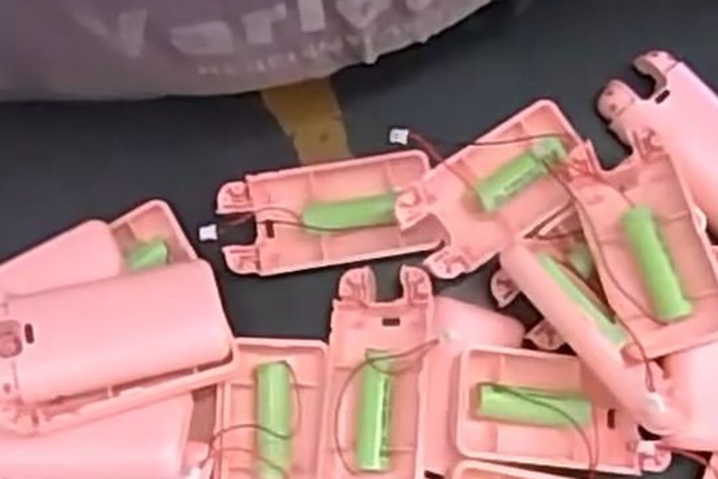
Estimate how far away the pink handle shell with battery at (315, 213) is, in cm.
44.7
